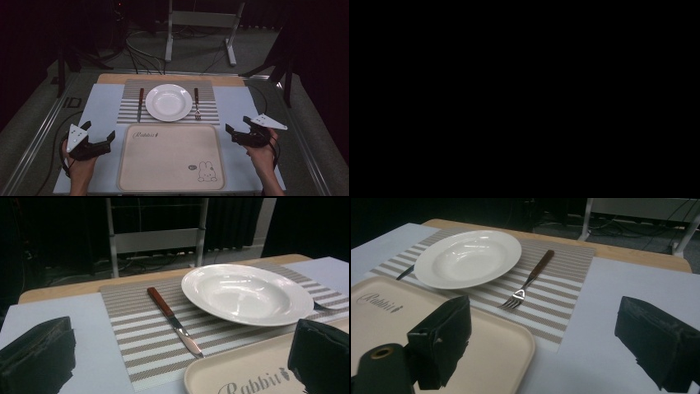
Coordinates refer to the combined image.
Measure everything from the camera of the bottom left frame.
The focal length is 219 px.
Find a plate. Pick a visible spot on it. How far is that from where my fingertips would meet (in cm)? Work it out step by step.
Where the fingertips would meet: pixel (179, 332), depth ≈ 11.4 cm
Plate: pixel (246, 293), depth ≈ 41.6 cm
Ahead = object depth - fingertip depth = 41.6 - 11.4 = 30.2 cm
Right of the fingertips ≈ 15.4 cm
Down from the fingertips ≈ -5.5 cm
Straight-line distance = √(ahead² + right² + down²) = √(30.2² + 15.4² + (-5.5)²) = 34.3 cm
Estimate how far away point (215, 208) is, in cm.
221.1
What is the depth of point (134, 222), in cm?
188.0
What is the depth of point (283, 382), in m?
0.252
